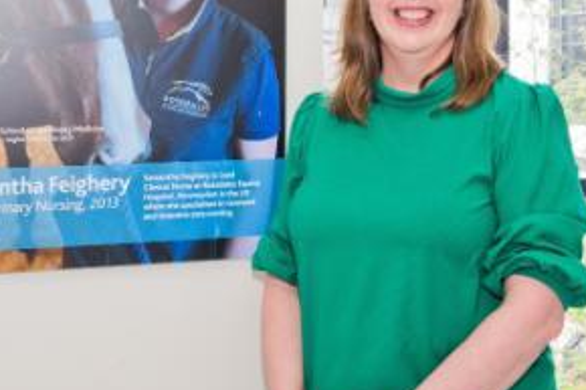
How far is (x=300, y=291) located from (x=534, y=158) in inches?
16.6

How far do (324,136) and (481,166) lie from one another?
0.26 m

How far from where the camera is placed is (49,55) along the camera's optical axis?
1.57 metres

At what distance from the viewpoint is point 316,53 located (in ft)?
5.94

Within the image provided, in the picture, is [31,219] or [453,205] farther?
[31,219]

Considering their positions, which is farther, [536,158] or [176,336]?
[176,336]

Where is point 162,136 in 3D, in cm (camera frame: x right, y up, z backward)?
(-24, 11, -166)

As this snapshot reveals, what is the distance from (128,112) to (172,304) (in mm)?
379

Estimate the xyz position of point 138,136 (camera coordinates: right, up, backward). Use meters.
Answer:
(-0.29, 0.11, -1.64)

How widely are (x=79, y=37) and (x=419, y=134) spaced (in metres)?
0.64

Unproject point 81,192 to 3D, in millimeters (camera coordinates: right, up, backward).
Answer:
(-387, 4, -1610)

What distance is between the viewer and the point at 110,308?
5.47ft

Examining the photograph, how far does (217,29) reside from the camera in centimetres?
169

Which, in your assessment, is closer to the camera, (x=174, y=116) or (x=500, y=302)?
(x=500, y=302)

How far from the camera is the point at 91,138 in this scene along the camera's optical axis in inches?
63.4

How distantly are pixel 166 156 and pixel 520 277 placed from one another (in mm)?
684

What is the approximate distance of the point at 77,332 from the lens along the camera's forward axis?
1650 millimetres

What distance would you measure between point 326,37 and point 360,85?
26.3 inches

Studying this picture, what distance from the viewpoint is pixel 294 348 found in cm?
153

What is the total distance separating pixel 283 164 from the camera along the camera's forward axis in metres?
1.77

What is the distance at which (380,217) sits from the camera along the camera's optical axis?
1357mm
